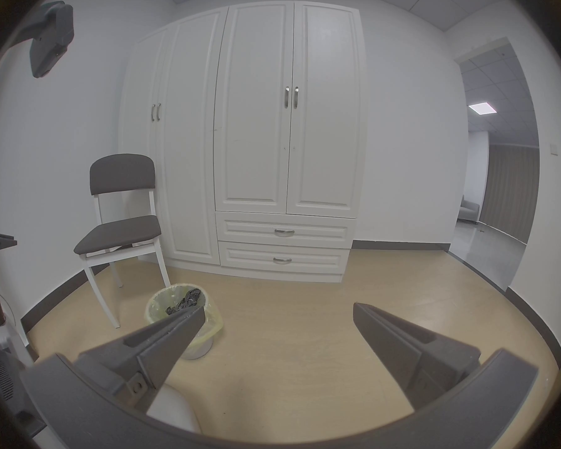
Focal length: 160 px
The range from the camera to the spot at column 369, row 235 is 147 cm.
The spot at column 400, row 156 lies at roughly 121 cm from the camera.
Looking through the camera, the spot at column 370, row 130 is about 116 cm away.
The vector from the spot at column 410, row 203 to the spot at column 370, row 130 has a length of 80 cm.
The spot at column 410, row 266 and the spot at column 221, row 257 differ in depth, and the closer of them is the spot at column 221, row 257.
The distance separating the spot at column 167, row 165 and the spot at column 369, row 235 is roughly 174 cm.
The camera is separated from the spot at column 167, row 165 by 80 cm.
